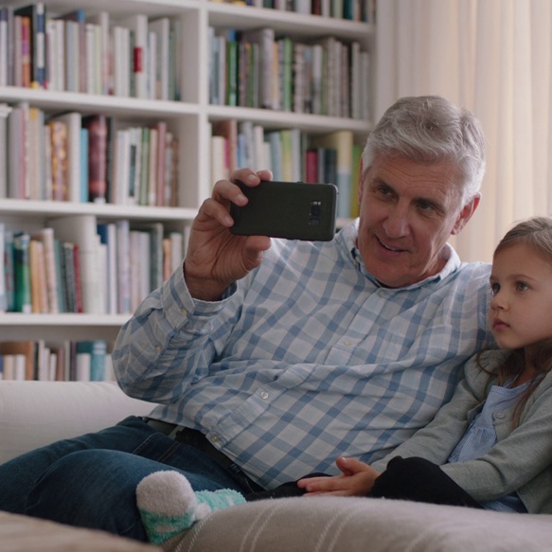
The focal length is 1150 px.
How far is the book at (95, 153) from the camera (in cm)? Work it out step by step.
Edges: (95, 114), (101, 202)
True span ≈ 25.6 cm
Span in pixels = √((101 − 95)² + (202 − 114)²) = 88 px
Distance from the camera = focal length × true span / span in pixels = 1150 × 25.6 / 88 = 334.5 cm
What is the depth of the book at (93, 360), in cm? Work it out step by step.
Edges: (92, 339), (92, 381)
True span ≈ 12.4 cm
Span in pixels = 381 − 339 = 42 px
Distance from the camera = focal length × true span / span in pixels = 1150 × 12.4 / 42 = 339.5 cm
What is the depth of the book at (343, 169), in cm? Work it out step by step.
Edges: (327, 133), (355, 217)
True span ≈ 28.3 cm
Span in pixels = √((355 − 327)² + (217 − 133)²) = 89 px
Distance from the camera = focal length × true span / span in pixels = 1150 × 28.3 / 89 = 365.7 cm
